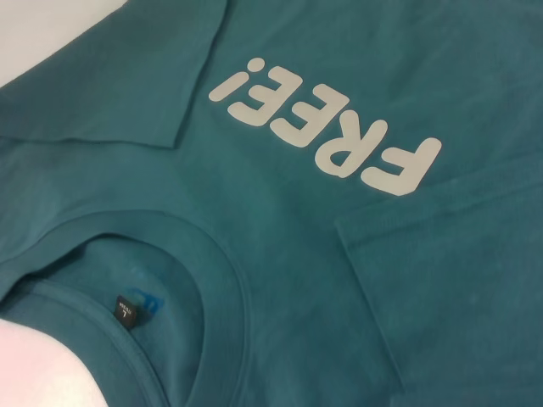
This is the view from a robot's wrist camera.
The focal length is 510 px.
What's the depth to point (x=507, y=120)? Roughly 38.4 centimeters.
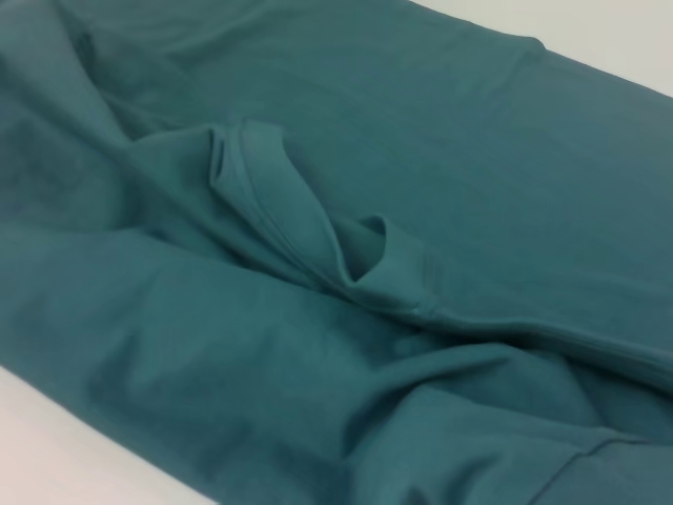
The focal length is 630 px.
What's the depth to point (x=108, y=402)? Roughly 25.6 centimeters.
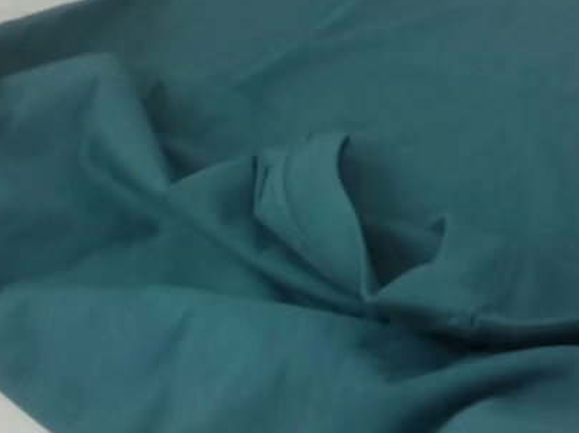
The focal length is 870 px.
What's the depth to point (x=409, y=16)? Roughly 50.7 centimeters.
